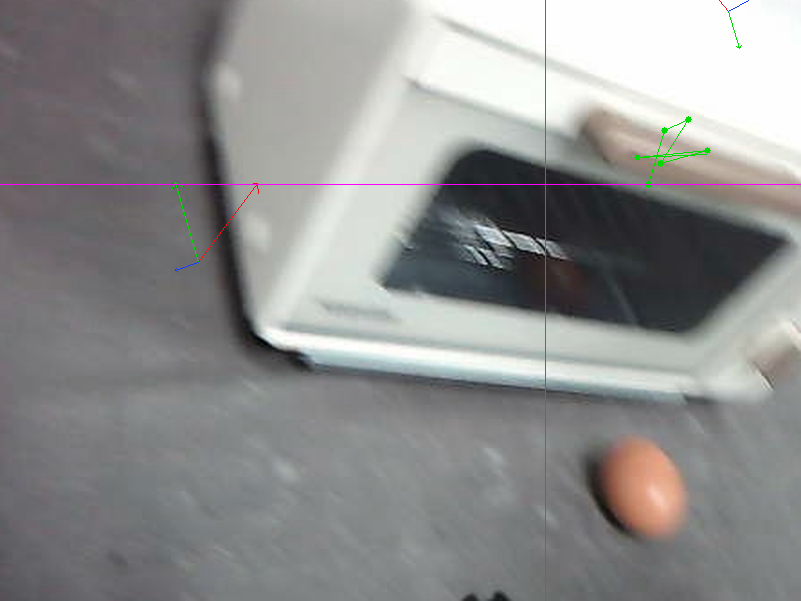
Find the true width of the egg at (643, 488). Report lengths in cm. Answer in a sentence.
Width-wise, the egg at (643, 488) comes in at 5.3 cm.
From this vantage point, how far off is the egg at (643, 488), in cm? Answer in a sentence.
The distance between the lens and the egg at (643, 488) is 46.7 cm.
